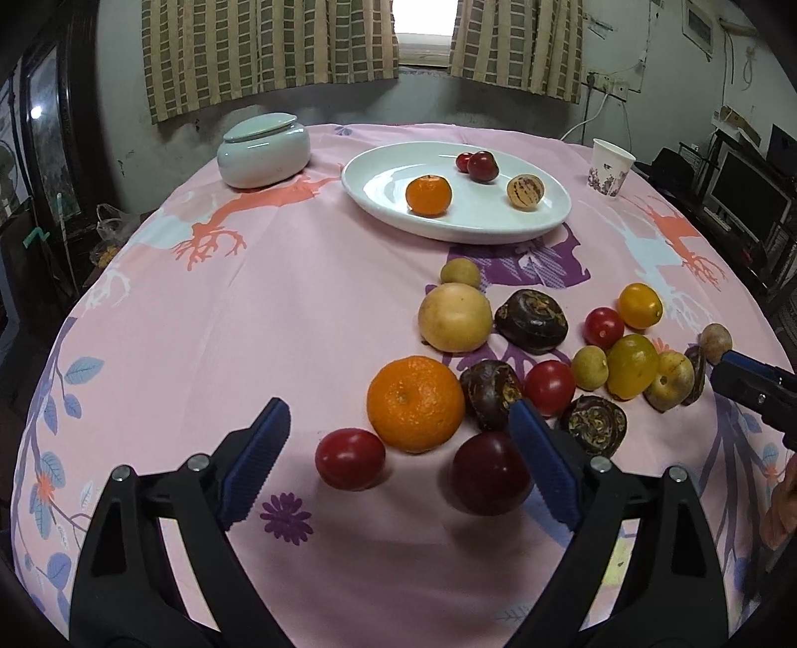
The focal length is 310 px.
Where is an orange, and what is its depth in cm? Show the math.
Pixel: (416, 399)
Opposite edges: (370, 422), (460, 386)
Size in the image = sqrt((460 - 370)**2 + (422 - 386)**2) = 97 px
Physical size ~ 4.4 cm
Distance from the camera = focal length * physical size / size in the image = 310 * 4.4 / 97 = 14.1 cm
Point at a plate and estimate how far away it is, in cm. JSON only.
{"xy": [479, 217], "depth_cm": 29.4}
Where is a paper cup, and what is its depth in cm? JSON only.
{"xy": [612, 163], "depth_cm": 31.8}
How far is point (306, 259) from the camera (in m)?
0.244
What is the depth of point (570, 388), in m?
0.146
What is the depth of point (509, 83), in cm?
68.5
